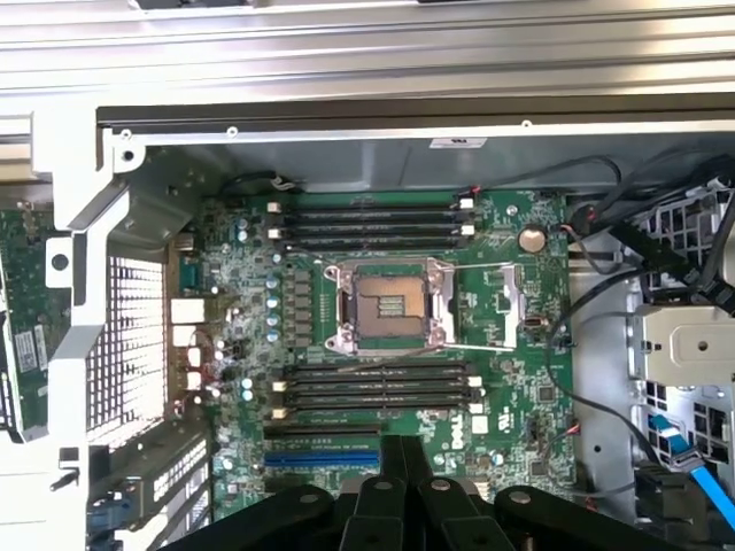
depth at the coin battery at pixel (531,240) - 355 mm
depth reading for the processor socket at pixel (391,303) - 357 mm
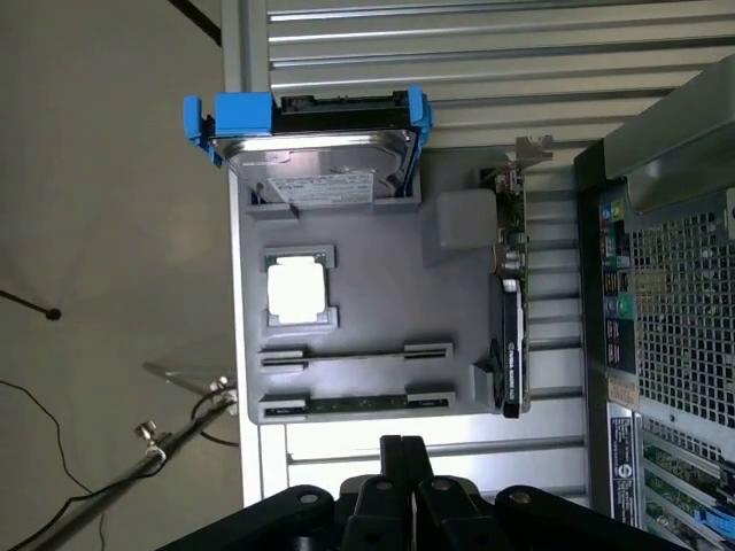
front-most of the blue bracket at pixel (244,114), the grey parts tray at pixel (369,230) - the blue bracket
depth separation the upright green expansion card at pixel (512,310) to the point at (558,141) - 88 mm
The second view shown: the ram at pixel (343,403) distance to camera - 342 mm
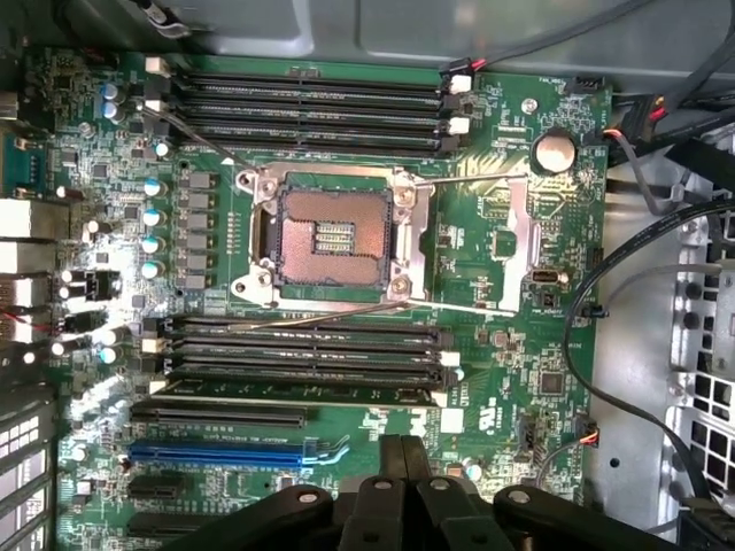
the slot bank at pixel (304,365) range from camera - 237 mm
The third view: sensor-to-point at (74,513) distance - 242 mm
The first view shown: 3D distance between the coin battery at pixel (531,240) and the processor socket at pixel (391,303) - 121 mm
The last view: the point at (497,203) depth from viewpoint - 238 mm
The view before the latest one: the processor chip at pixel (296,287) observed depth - 343 mm
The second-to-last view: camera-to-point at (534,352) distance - 361 mm
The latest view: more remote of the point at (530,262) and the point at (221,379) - the point at (221,379)
